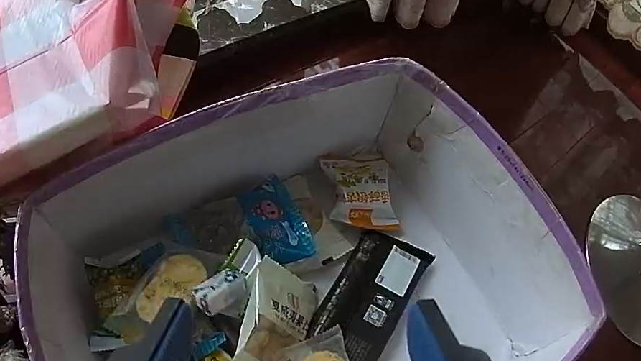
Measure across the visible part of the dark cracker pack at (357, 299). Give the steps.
Real span: about 5.7 cm
Endpoints: (331, 285), (397, 321)
Span in the image = sqrt((397 - 331)^2 + (321 - 285)^2) = 75 px
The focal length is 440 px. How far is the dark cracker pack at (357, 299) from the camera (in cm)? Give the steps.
Distance from the camera = focal length * real span / span in the image = 440 * 5.7 / 75 = 33.4 cm
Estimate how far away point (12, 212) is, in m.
0.238
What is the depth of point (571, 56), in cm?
145.2
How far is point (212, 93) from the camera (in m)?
1.077
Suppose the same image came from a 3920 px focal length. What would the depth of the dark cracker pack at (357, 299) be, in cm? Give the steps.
Distance from the camera = focal length * real span / span in the image = 3920 * 5.7 / 75 = 297.9 cm
